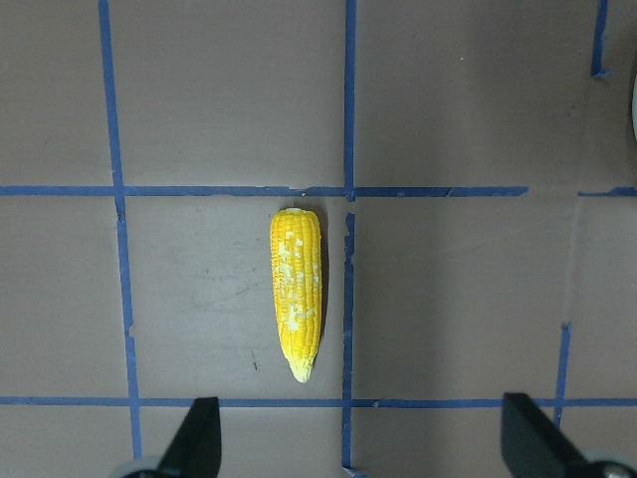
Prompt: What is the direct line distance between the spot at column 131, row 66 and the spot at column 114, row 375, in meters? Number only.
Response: 0.332

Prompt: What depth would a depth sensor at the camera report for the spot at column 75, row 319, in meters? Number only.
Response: 0.502

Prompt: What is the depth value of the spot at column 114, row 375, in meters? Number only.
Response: 0.515

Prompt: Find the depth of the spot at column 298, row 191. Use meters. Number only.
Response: 0.477

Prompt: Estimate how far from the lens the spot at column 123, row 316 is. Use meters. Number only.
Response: 0.501

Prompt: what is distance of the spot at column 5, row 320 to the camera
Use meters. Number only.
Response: 0.502

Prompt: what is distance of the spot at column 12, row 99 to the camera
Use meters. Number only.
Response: 0.458

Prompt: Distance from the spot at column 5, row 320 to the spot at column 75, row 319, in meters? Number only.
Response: 0.077

